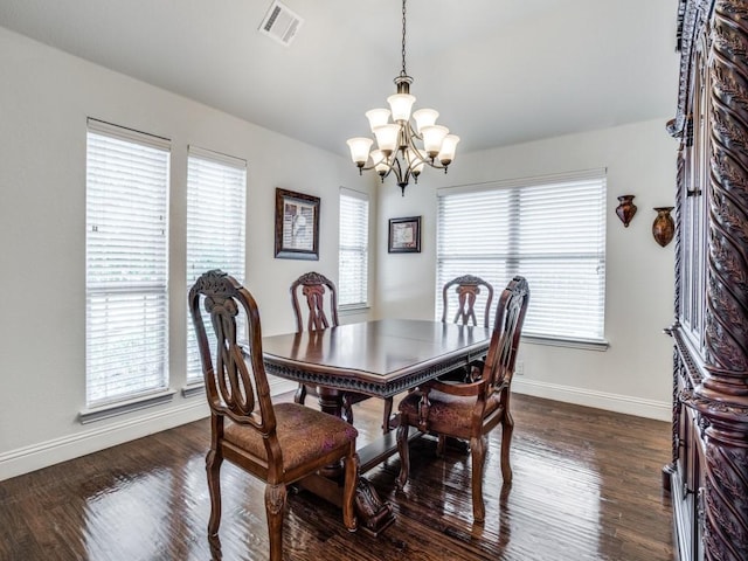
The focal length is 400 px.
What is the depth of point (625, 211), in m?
3.482
